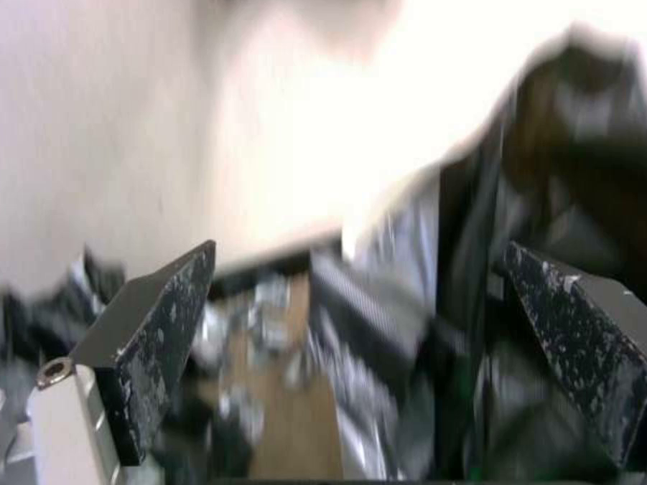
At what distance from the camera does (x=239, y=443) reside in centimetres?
44.3

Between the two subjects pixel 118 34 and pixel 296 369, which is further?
pixel 296 369

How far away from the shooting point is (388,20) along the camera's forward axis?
1.569ft

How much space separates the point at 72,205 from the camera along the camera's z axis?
0.457 m

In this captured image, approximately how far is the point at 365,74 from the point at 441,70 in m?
0.131

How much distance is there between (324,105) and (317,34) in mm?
76

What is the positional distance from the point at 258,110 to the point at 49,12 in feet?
0.756

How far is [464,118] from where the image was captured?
23.76 inches

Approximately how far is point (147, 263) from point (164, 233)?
0.164 ft

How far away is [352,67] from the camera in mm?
495

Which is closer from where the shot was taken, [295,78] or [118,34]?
[118,34]

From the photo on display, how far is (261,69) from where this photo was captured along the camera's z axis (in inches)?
17.92

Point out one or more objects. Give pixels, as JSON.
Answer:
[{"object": "bag", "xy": [558, 201]}]

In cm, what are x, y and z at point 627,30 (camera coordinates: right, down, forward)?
(55.2, -28.9, 62.3)

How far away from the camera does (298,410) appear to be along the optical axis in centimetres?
49.0

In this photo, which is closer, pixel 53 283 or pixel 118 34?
pixel 118 34

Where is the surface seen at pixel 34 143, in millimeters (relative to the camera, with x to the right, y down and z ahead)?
(-334, -87, 408)

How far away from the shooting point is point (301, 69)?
472 mm
